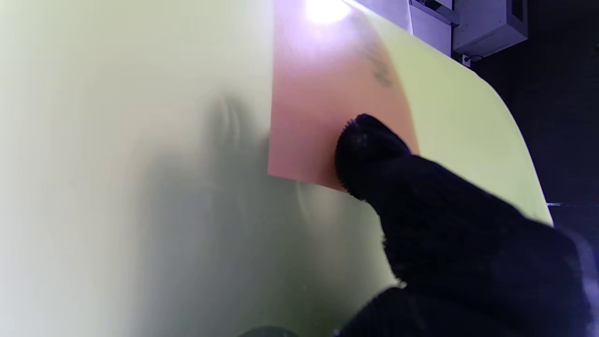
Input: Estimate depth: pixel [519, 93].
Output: 1.98 meters
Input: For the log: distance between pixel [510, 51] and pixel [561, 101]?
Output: 0.54 meters
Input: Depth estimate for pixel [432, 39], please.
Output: 1.89 meters
